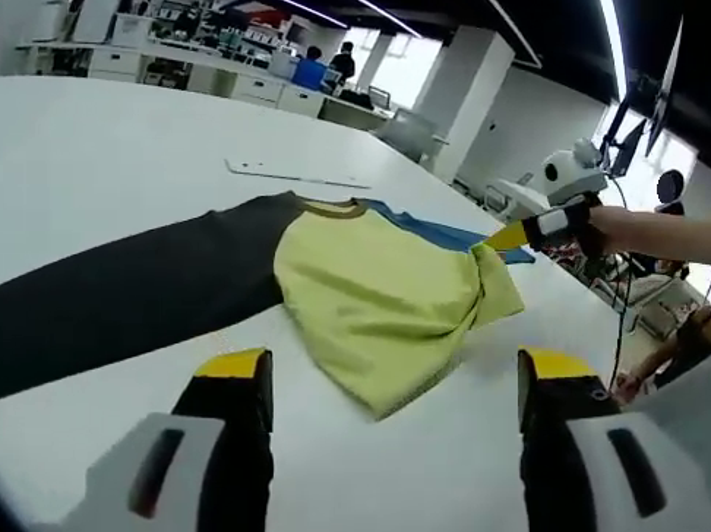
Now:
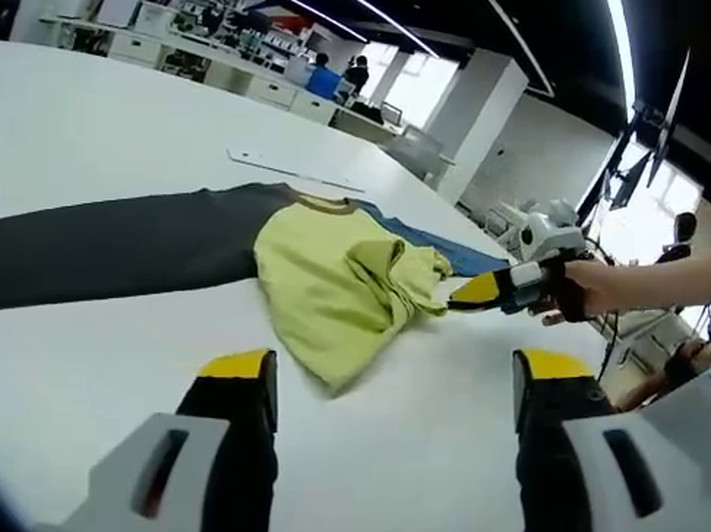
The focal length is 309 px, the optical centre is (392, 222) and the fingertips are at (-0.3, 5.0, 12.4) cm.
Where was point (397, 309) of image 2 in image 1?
[426, 314]
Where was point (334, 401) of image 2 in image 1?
[378, 422]
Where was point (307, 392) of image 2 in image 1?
[352, 417]
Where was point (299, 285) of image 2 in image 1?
[327, 305]
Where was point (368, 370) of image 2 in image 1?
[409, 384]
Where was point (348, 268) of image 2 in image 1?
[371, 277]
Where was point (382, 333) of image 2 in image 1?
[417, 343]
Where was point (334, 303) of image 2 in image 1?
[365, 318]
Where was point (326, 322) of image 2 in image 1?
[361, 341]
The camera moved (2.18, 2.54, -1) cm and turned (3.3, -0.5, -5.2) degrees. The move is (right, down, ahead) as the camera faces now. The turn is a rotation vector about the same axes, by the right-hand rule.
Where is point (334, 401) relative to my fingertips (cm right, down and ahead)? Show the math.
Match in image 1: (378, 422)
Lens distortion: too large to triangulate
Depth by eye ≈ 18.4 cm
Right of the camera ≈ -4.0 cm
Down from the camera ≈ 12.3 cm
From the fingertips = (right, down, depth) - fingertips = (-4.0, 12.3, 18.4) - (-0.3, 5.0, 12.4) = (-3.7, 7.3, 6.0) cm
Is that point where the fingertips would close? no
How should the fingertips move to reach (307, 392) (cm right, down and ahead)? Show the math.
Match in image 1: (352, 417)
Lens distortion: too large to triangulate
Depth by eye ≈ 18.0 cm
Right of the camera ≈ -5.7 cm
Down from the camera ≈ 11.5 cm
From the fingertips = (right, down, depth) - fingertips = (-5.7, 11.5, 18.0) - (-0.3, 5.0, 12.4) = (-5.4, 6.5, 5.6) cm
Is that point where the fingertips would close? no
